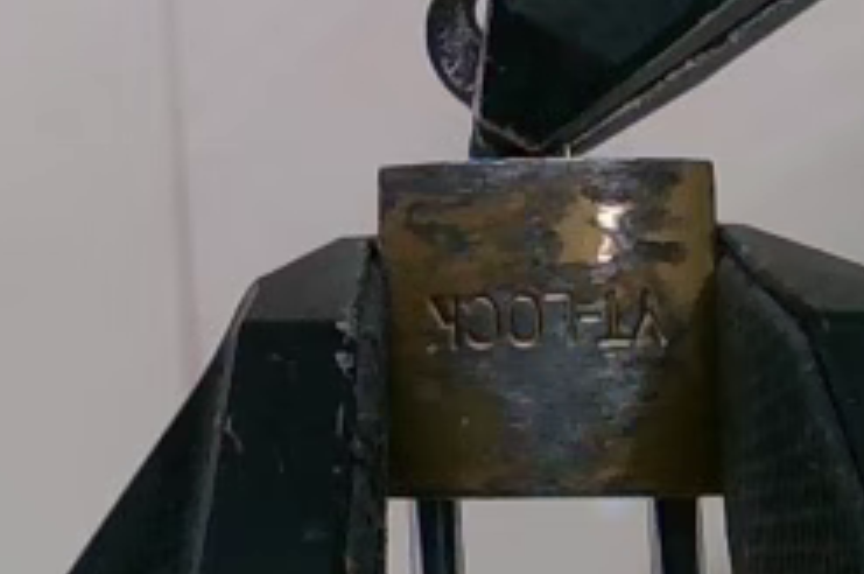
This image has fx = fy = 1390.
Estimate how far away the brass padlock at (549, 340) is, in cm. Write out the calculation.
Real size ≈ 2.3 cm
Opposite edges: (546, 159), (553, 495)
Apparent size = √((553 − 546)² + (495 − 159)²) = 336 px
Depth = focal length × real size / apparent size = 1390 × 2.3 / 336 = 9.5 cm
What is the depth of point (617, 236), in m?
0.10
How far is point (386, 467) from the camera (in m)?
0.09
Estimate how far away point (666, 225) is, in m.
0.10
